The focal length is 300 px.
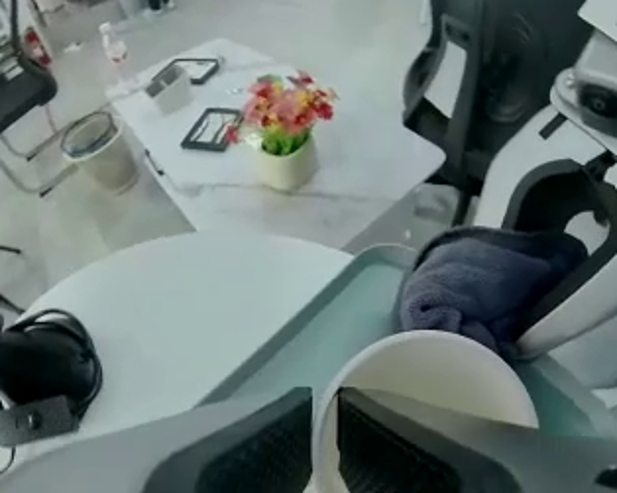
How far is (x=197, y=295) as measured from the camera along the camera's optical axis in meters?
0.22

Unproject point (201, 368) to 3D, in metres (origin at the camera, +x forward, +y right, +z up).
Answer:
(0.191, -0.074, -0.083)

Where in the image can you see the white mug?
[433,378]

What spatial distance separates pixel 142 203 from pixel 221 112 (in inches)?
25.01

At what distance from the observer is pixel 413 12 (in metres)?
2.48

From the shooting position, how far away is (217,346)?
19.9 cm

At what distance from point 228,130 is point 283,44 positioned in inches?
82.45

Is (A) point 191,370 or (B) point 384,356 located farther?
(A) point 191,370

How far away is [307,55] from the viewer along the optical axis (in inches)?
76.06

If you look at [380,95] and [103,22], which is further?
[103,22]

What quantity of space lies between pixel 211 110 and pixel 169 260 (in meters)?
0.62

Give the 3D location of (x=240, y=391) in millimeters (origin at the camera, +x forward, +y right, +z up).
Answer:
(183, -45, -95)

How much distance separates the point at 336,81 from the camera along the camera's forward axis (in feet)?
5.71

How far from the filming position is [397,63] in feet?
6.14

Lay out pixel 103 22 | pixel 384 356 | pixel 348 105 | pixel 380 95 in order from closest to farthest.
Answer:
1. pixel 384 356
2. pixel 348 105
3. pixel 380 95
4. pixel 103 22

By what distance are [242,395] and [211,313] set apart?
0.209ft

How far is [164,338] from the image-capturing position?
20.2 centimetres

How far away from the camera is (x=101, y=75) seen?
1.95 m
